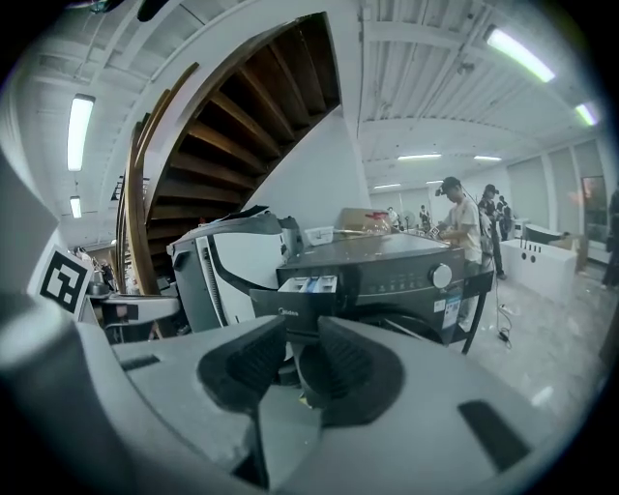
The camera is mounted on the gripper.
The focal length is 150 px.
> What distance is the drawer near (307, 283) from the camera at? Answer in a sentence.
In this image, the depth of the drawer near (307, 283) is roughly 42.3 cm.
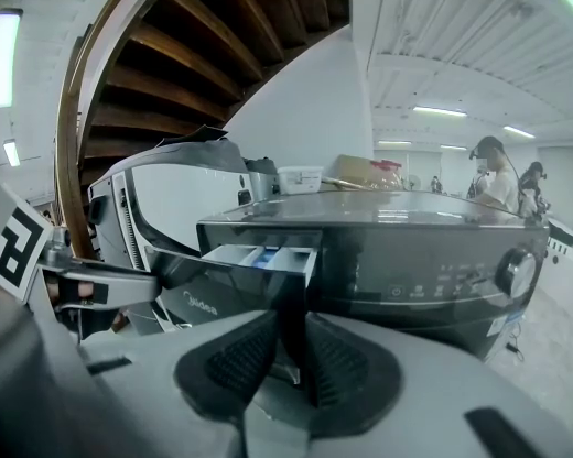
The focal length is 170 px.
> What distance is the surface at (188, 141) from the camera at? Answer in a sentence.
In this image, the depth of the surface at (188, 141) is roughly 53.0 cm.
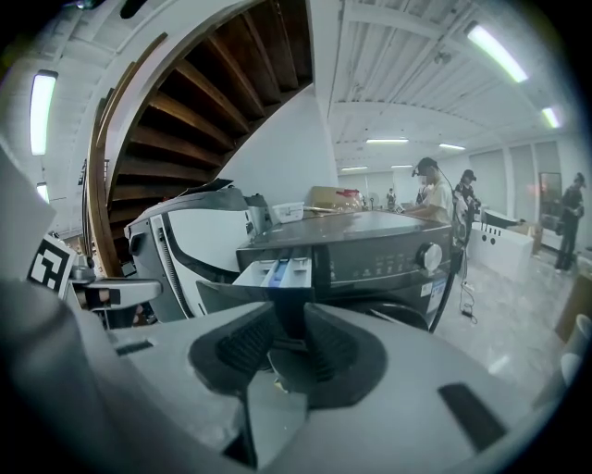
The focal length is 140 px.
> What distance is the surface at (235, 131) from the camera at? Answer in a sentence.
In this image, the depth of the surface at (235, 131) is roughly 131.1 cm.
